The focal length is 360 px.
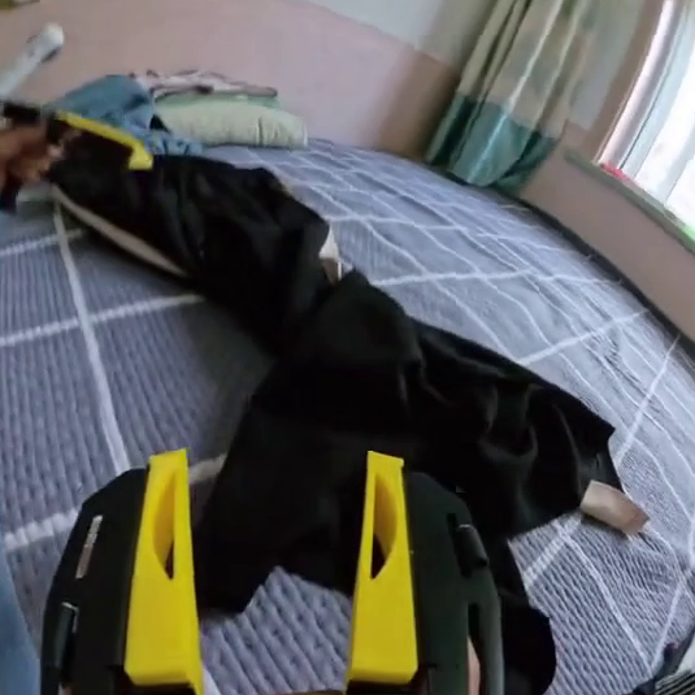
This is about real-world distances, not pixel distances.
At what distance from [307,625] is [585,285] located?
112.0 cm

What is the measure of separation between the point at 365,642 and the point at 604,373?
0.67 metres

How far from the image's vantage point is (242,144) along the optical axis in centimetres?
87.6

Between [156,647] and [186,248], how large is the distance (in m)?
0.34

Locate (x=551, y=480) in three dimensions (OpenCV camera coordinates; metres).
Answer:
(0.175, 0.098, 0.269)

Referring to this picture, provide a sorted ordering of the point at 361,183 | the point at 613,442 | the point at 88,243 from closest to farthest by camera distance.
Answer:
the point at 88,243, the point at 613,442, the point at 361,183

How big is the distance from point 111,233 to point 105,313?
0.406 feet

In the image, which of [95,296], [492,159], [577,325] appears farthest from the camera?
[492,159]

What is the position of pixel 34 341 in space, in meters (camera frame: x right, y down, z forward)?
(-0.230, -0.022, 0.212)

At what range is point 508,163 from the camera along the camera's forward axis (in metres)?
1.50

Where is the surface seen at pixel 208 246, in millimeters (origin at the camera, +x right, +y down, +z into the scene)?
(-126, -101, 330)

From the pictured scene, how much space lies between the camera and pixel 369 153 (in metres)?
1.32

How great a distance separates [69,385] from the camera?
7.72 inches

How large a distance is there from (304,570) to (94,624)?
141mm

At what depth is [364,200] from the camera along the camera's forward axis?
70.1 cm

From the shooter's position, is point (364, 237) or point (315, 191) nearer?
point (364, 237)

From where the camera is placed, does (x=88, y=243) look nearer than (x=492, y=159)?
Yes

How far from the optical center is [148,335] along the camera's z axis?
0.26 metres

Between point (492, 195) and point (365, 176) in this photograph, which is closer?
point (365, 176)

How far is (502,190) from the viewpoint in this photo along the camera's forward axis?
1596 millimetres

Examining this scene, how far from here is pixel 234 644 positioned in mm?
124

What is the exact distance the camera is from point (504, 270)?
678 millimetres

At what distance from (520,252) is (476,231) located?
0.422ft
